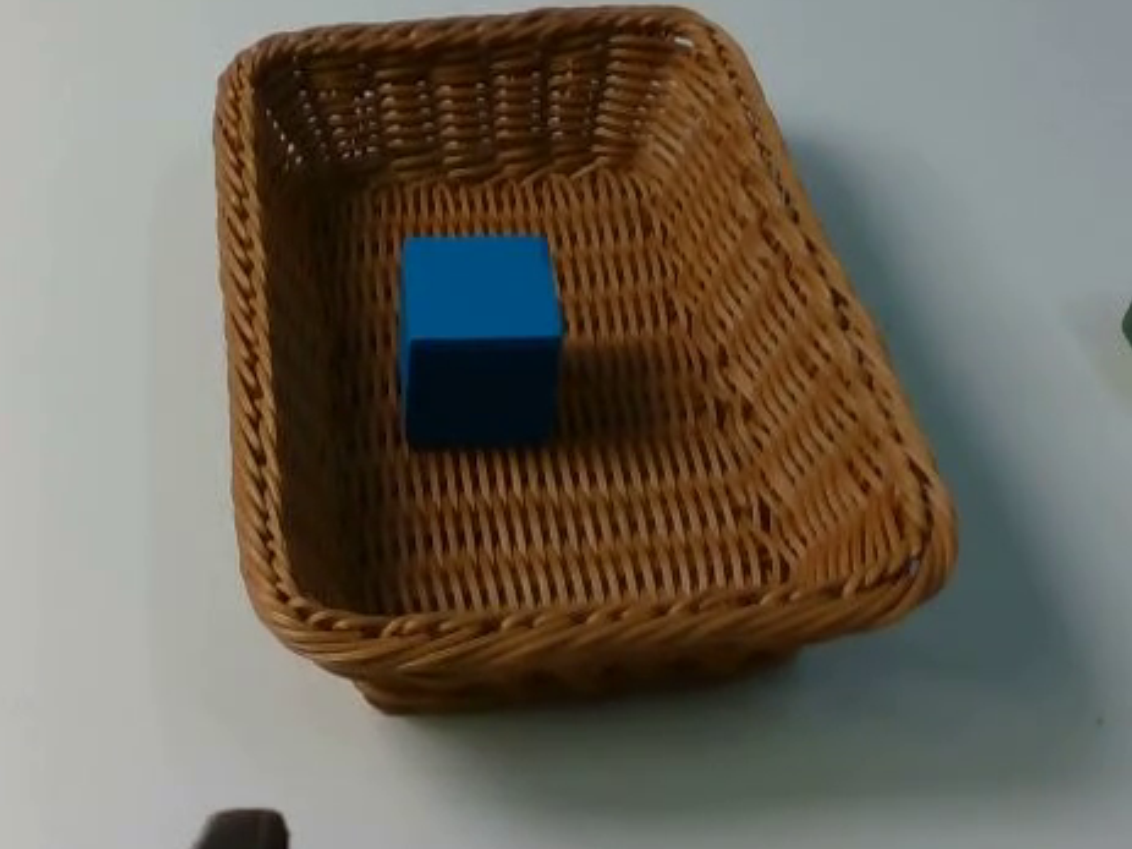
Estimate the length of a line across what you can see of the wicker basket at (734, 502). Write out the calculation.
Physical size ≈ 19.9 cm
Edges: (231, 382), (871, 326)
Size in pixels = √((871 - 231)² + (382 - 326)²) = 642 px
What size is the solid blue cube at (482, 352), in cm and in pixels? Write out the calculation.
Physical size ≈ 7.0 cm
Edges: (482, 238), (482, 446)
Size in pixels = 446 - 238 = 208 px
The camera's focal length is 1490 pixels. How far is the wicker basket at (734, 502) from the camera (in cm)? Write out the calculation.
Depth = focal length · physical size / size in pixels = 1490 · 19.9 / 642 = 46.2 cm
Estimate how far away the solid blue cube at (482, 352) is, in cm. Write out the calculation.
Depth = focal length · physical size / size in pixels = 1490 · 7.0 / 208 = 50.1 cm
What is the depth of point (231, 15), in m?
0.71
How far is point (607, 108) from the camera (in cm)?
60.3
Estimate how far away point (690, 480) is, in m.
0.51
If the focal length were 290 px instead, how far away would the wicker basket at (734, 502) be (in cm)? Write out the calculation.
Depth = focal length · physical size / size in pixels = 290 · 19.9 / 642 = 9.0 cm
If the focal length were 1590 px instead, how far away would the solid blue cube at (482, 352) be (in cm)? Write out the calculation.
Depth = focal length · physical size / size in pixels = 1590 · 7.0 / 208 = 53.5 cm
